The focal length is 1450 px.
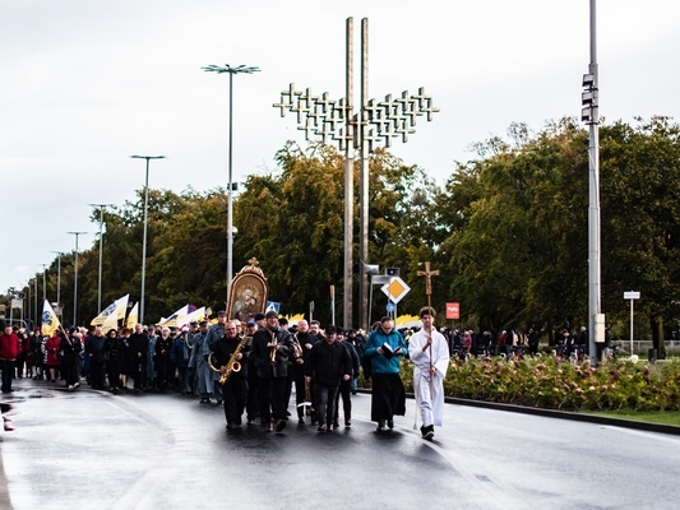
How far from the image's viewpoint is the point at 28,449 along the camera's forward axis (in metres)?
17.9

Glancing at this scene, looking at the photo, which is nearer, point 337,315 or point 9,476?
point 9,476

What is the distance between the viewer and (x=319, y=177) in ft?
238

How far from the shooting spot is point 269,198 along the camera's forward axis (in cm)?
7609

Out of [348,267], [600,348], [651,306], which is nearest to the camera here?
[600,348]

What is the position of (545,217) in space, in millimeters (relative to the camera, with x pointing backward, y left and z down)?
(-65630, -9264, -1699)

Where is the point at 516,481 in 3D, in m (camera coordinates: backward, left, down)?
(-14.01, -1.69, 2.18)

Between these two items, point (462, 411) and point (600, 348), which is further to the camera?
point (600, 348)

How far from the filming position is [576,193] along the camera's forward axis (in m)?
63.5

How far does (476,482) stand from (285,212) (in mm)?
59752

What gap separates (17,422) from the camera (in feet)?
76.5

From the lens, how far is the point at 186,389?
35.8m

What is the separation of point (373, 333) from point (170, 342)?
54.8ft

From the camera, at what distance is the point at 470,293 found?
248ft

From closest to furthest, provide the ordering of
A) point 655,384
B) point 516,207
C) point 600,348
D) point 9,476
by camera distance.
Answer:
point 9,476
point 655,384
point 600,348
point 516,207

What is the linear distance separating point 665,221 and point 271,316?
4310 cm

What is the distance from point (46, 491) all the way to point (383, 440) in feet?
23.3

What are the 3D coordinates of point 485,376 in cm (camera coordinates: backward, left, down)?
(-3028, -303, 254)

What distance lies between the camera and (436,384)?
20.7 m

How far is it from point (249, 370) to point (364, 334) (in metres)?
10.8

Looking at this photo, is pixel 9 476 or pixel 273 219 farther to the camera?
pixel 273 219

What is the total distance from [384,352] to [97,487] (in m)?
8.60

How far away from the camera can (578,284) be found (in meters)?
64.6
